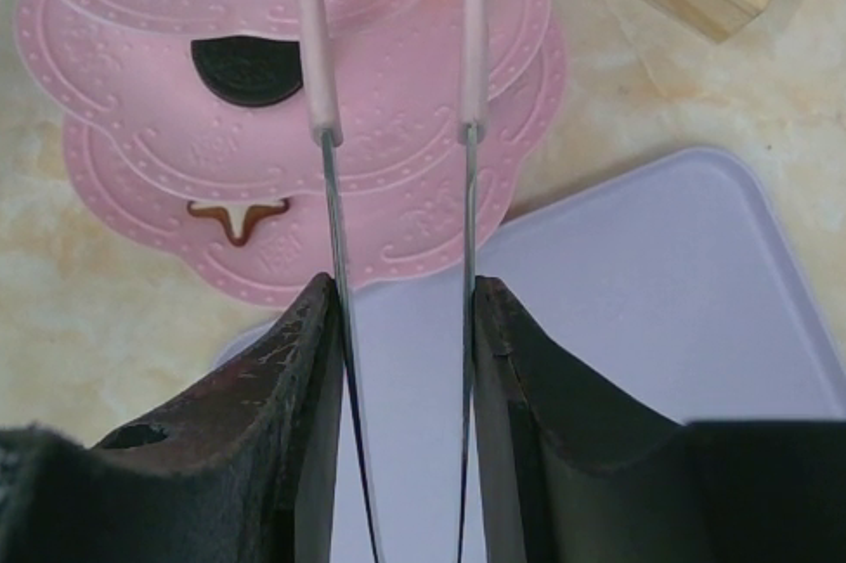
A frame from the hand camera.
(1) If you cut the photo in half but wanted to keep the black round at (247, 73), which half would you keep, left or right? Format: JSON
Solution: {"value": "left"}
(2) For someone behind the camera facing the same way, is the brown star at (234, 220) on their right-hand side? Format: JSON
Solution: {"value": "no"}
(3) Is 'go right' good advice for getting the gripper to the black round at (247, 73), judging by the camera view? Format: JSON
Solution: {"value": "no"}
